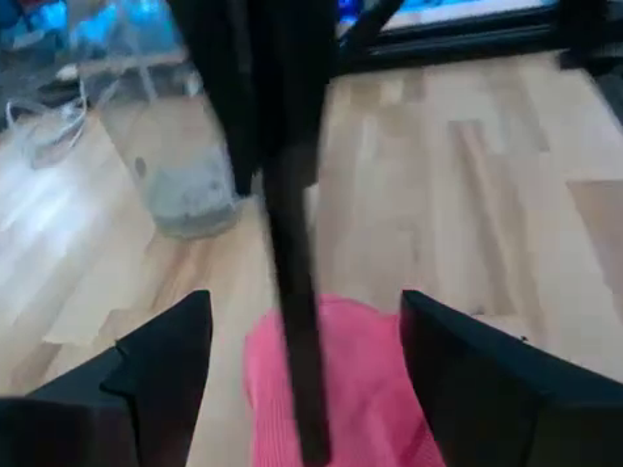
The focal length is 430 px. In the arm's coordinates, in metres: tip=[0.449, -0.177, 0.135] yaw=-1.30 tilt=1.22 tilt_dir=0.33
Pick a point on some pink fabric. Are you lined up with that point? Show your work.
Pink fabric: at (381, 437)
Where the gripper would land if lowered vertically: (308, 315)
Error right in the picture ≈ 0.018 m
Error up in the picture ≈ 0.004 m
Picture right, in the arm's axes = (cos(yaw), sin(yaw)) = (cos(-1.30), sin(-1.30)) = (0.267, -0.964)
Picture up, in the arm's axes = (-sin(yaw), cos(yaw)) = (0.964, 0.267)
Move = error right * picture right + error up * picture up = 0.018 * (0.267, -0.964) + 0.004 * (0.964, 0.267) = (0.009, -0.016) m
Goal = tip + move = (0.449, -0.177) + (0.009, -0.016) = (0.458, -0.193) m
Length of the move = sqrt(0.009^2 + (-0.016)^2) = 0.018 m
Lined up (within 0.02 m)? 0.018 < 0.02, so yes
